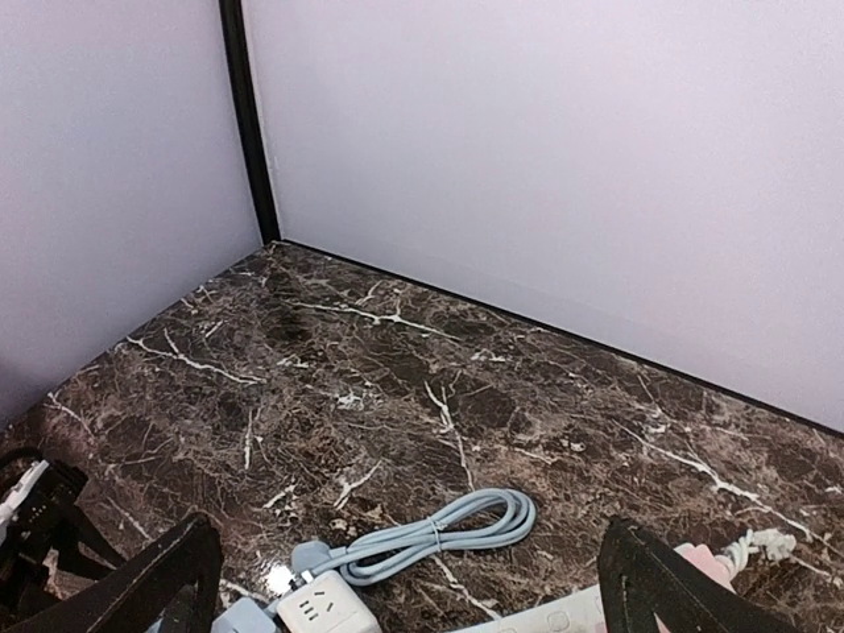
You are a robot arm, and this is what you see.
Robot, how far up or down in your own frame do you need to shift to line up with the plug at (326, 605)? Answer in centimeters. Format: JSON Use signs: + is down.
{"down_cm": 22.1}
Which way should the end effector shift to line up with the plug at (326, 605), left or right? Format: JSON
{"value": "left"}
